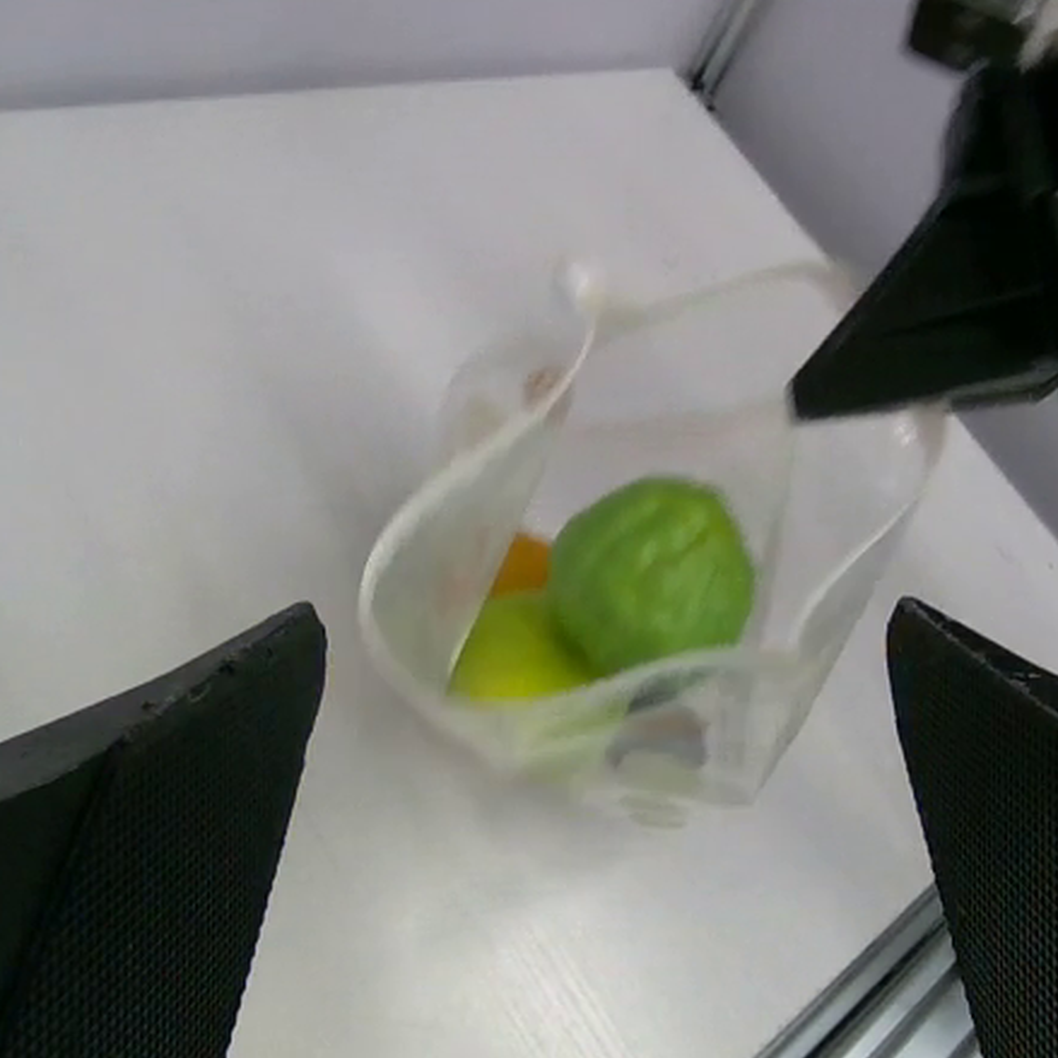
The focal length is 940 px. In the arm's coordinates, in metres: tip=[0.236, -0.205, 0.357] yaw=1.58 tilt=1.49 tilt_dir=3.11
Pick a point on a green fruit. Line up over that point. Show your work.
Green fruit: at (649, 582)
Spot straight below the gripper: (317, 963)
Gap right in the image ~ 0.072 m
Gap up in the image ~ 0.098 m
Image right, in the arm's axes = (cos(yaw), sin(yaw)) = (cos(1.58), sin(1.58)) = (-0.009, 1.000)
Image up, in the arm's axes = (-sin(yaw), cos(yaw)) = (-1.000, -0.009)
Move = gap right * image right + gap up * image up = 0.072 * (-0.009, 1.000) + 0.098 * (-1.000, -0.009) = (-0.099, 0.071) m
Goal = tip + move = (0.236, -0.205) + (-0.099, 0.071) = (0.137, -0.134) m
Distance to move = sqrt((-0.099)**2 + 0.071**2) = 0.122 m
Lined up to begin with (within 0.02 m)? 0.122 >= 0.02, so no
